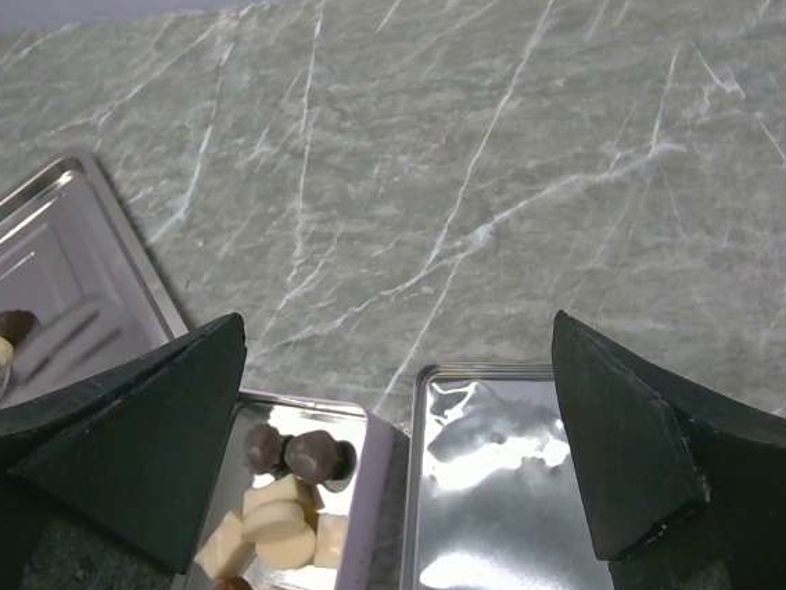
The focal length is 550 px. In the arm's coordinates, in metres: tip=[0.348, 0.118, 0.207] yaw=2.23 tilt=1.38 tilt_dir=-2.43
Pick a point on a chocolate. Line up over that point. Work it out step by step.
Chocolate: pixel (13, 325)
Going straight down, the gripper lands at: (501, 450)
Error right in the picture ≈ -0.388 m
Error up in the picture ≈ 0.106 m
Picture right, in the arm's axes = (cos(yaw), sin(yaw)) = (cos(2.23), sin(2.23)) = (-0.612, 0.790)
Picture up, in the arm's axes = (-sin(yaw), cos(yaw)) = (-0.790, -0.612)
Move = error right × picture right + error up × picture up = -0.388 × (-0.612, 0.790) + 0.106 × (-0.790, -0.612) = (0.154, -0.371) m
Goal = tip + move = (0.348, 0.118) + (0.154, -0.371) = (0.502, -0.253) m
Distance to move = √(0.154² + (-0.371)²) = 0.402 m
Already lined up (within 0.02 m)? 0.402 ≥ 0.02, so no
